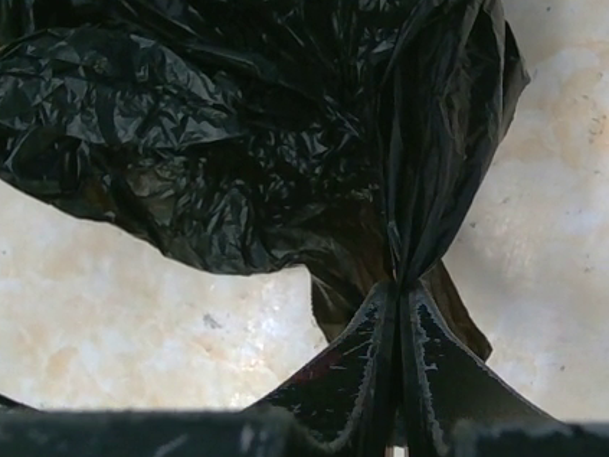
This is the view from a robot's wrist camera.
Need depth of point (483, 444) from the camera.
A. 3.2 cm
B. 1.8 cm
A

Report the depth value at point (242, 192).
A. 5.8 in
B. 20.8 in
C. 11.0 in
C

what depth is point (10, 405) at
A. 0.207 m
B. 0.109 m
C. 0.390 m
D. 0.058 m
C

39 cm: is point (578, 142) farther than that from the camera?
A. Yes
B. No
B

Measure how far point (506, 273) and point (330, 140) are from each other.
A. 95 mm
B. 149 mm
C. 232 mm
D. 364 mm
A

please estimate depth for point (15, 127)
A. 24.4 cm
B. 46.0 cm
A

